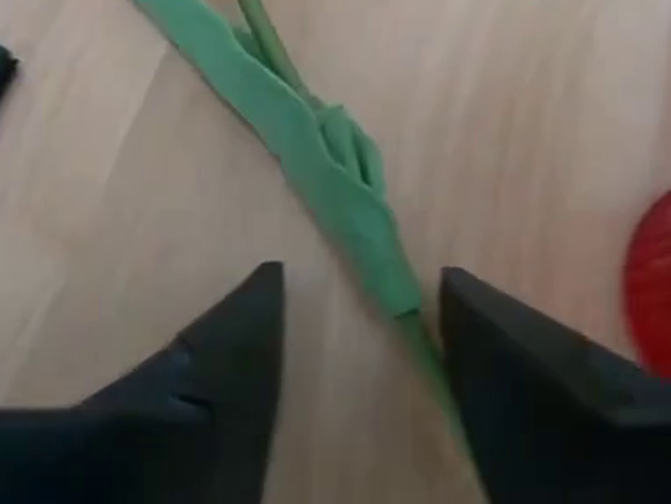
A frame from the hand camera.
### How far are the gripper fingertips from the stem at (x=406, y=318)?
17 mm

